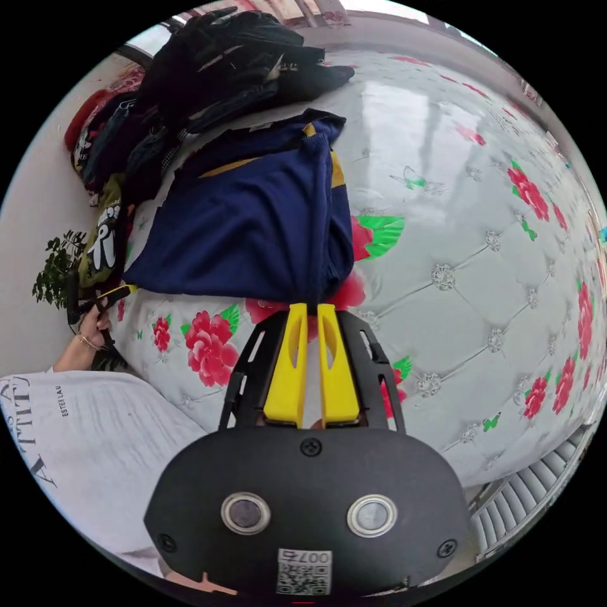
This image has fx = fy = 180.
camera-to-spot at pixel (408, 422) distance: 7.0in.
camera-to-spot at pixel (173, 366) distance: 12.0in.
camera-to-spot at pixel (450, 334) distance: 6.9in.
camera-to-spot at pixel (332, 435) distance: 1.8in.
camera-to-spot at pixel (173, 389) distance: 11.8in.
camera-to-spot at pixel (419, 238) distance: 7.6in.
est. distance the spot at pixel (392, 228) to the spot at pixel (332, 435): 9.5in.
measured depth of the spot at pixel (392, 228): 8.1in.
